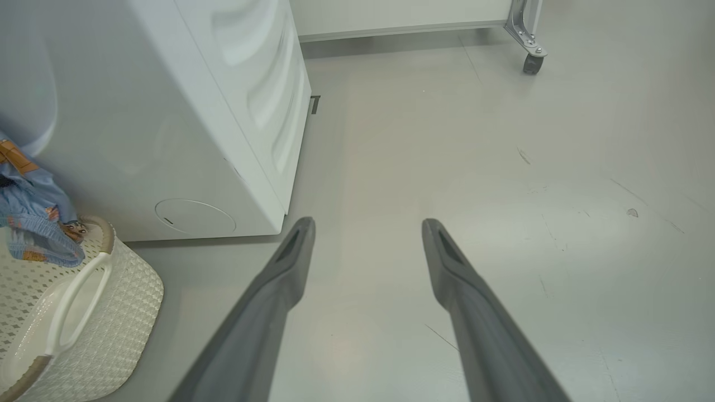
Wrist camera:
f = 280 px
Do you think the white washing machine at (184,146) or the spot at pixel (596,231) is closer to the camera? the white washing machine at (184,146)
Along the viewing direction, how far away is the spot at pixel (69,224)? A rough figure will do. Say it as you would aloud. three hundred forty-five millimetres
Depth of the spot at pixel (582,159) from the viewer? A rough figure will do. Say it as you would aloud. five hundred forty-one millimetres
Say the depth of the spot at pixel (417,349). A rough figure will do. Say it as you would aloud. three hundred sixty-five millimetres
